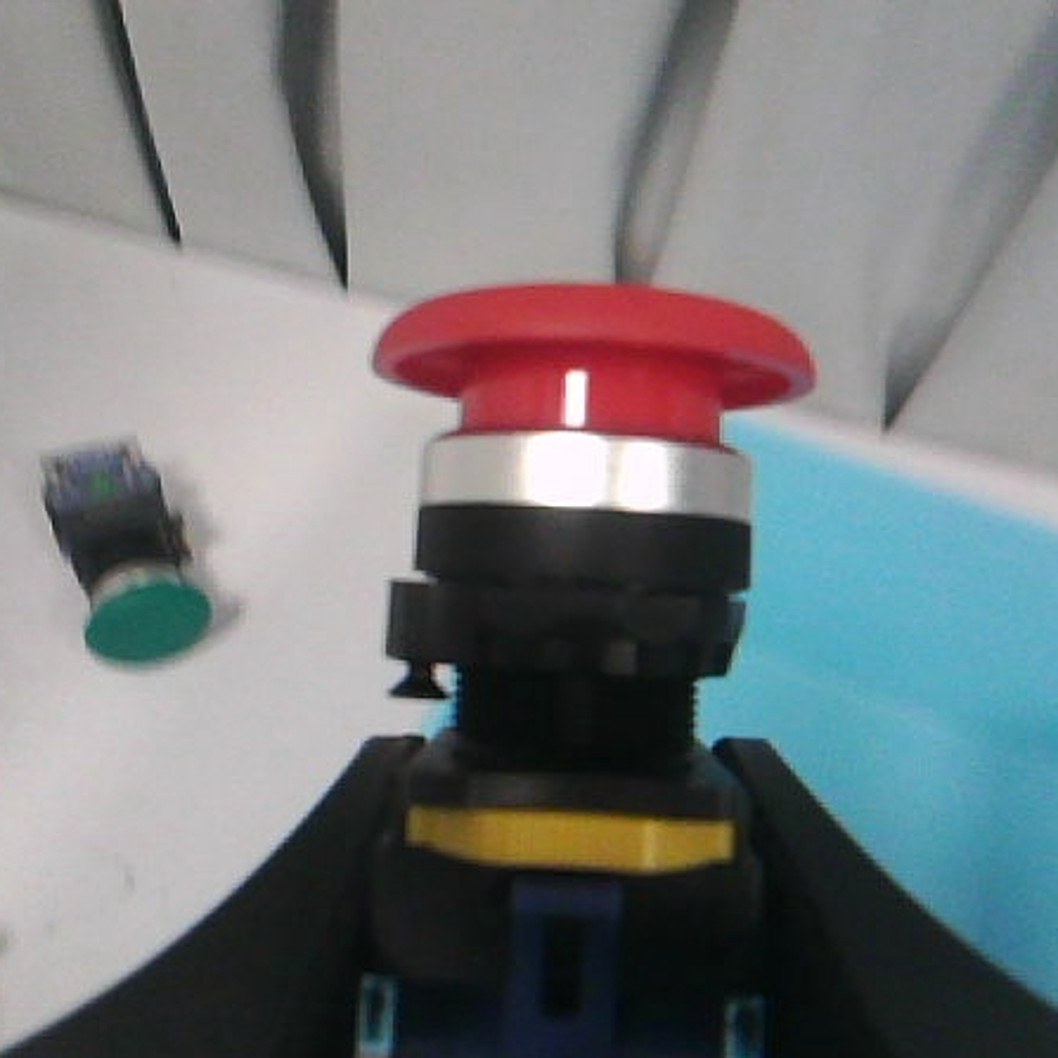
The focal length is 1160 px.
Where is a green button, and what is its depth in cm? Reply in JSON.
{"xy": [155, 616], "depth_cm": 36.7}
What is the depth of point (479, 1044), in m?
0.064
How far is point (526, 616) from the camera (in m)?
0.095
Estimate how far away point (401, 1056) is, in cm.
6.3
